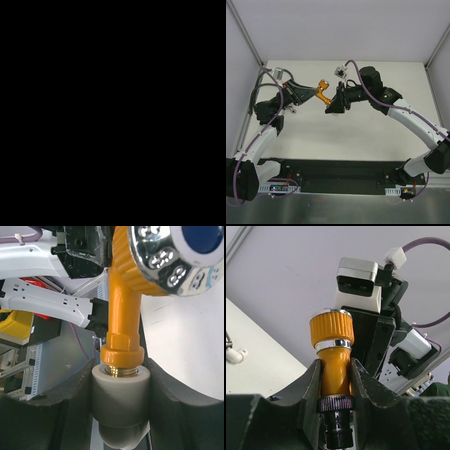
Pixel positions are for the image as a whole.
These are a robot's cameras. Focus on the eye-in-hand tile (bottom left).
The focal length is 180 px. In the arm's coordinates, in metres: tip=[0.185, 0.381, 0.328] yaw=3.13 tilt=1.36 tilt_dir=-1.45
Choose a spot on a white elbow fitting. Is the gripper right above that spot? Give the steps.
White elbow fitting: at (119, 401)
Going straight down, the gripper lands at: (202, 400)
Gap right in the picture ≈ 0.019 m (measured in the arm's xy plane; from this camera angle, the point appears left of the landing spot)
Gap up in the picture ≈ -0.035 m
Picture right, in the arm's axes = (cos(yaw), sin(yaw)) = (cos(3.13), sin(3.13)) = (-1.000, 0.012)
Picture up, in the arm's axes = (-sin(yaw), cos(yaw)) = (-0.012, -1.000)
Move = gap right · picture right + gap up · picture up = 0.019 · (-1.000, 0.012) + (-0.035) · (-0.012, -1.000) = (-0.019, 0.035) m
Goal = tip + move = (0.185, 0.381) + (-0.019, 0.035) = (0.166, 0.416) m
Length of the move = √((-0.019)² + 0.035²) = 0.040 m
Lined up (within 0.02 m)? 0.040 ≥ 0.02, so no
